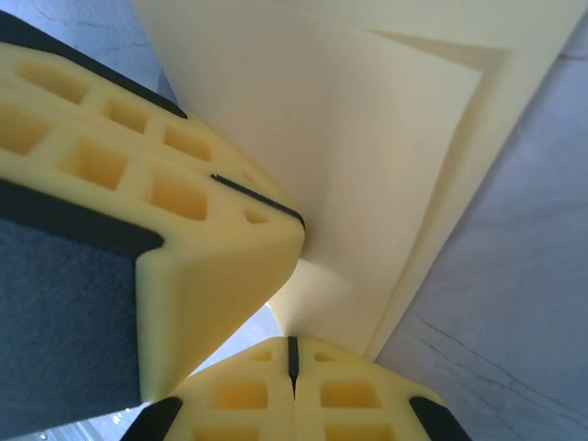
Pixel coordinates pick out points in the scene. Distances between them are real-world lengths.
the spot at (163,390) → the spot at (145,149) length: 1.5 inches
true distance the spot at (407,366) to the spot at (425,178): 1.6 inches
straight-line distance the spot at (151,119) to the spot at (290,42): 1.2 inches
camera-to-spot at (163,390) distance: 2.3 inches
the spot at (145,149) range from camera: 2.3 inches
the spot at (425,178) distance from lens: 2.4 inches
